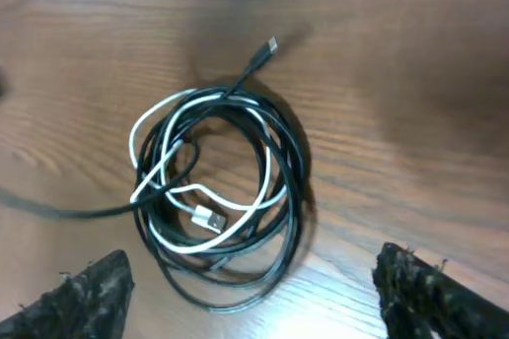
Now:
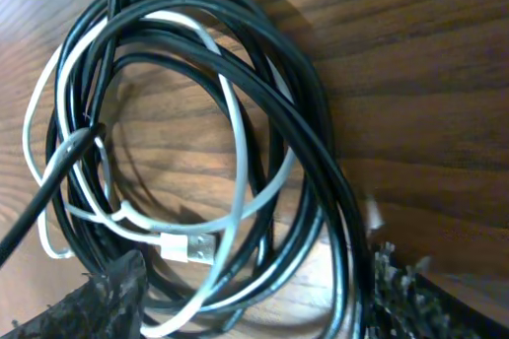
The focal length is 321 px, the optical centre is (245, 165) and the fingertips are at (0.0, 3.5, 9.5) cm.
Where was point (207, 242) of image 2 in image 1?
[221, 220]
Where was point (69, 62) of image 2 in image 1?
[188, 104]
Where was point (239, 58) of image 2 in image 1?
[276, 143]
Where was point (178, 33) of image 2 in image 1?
[253, 121]
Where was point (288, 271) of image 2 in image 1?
[258, 243]
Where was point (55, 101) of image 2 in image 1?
[167, 119]
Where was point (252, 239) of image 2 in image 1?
[246, 224]
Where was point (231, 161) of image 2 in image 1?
[250, 184]
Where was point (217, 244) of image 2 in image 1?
[226, 222]
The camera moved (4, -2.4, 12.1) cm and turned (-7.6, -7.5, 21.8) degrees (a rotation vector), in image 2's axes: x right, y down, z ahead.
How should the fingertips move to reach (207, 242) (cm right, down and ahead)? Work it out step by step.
Match in image 1: (221, 220)
Lens distortion: small
Without the rotation = (221, 220) rotated by (7.6, 7.5, -21.8) degrees = (276, 175)
Disparity in x = 276 - 207 = 69 px
Pixels from centre = 276 - 245 = 31 px
Depth = (focal length * move right - pixels from centre * move ahead) / disparity = (321 * 4 - 31 * 12.1) / 69 = (1284 - 375.1) / 69 = 908.9 / 69 = 13.2 cm
Right of the camera = (x - centre x) * depth / focal length = (207 - 245) * 13.2 / 321 = -1.6 cm
Down from the camera = (y - centre y) * depth / focal length = (242 - 165) * 13.2 / 321 = 3.2 cm
Offset = (right, down, depth) - fingertips = (-1.6, 3.2, 13.2) - (0.0, 3.5, 9.5) = (-1.6, -0.3, 3.7) cm
Would the fingertips close on that exact spot? no
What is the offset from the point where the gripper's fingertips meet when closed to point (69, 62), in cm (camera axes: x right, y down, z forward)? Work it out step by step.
Match in image 1: (188, 104)
Lens distortion: small
Without the rotation = (188, 104) rotated by (7.6, 7.5, -21.8) degrees = (202, 79)
Disparity in x = 202 - 69 = 133 px
Pixels from centre = 202 - 245 = -43 px
Depth = (focal length * move right - pixels from centre * move ahead) / disparity = (321 * 4 - (-43) * 12.1) / 133 = (1284 - (-520.3)) / 133 = 1804.3 / 133 = 13.6 cm
Right of the camera = (x - centre x) * depth / focal length = (69 - 245) * 13.6 / 321 = -7.5 cm
Down from the camera = (y - centre y) * depth / focal length = (62 - 165) * 13.6 / 321 = -4.4 cm
Offset = (right, down, depth) - fingertips = (-7.5, -4.4, 13.6) - (0.0, 3.5, 9.5) = (-7.5, -7.9, 4.1) cm
Would the fingertips close on that exact spot? no
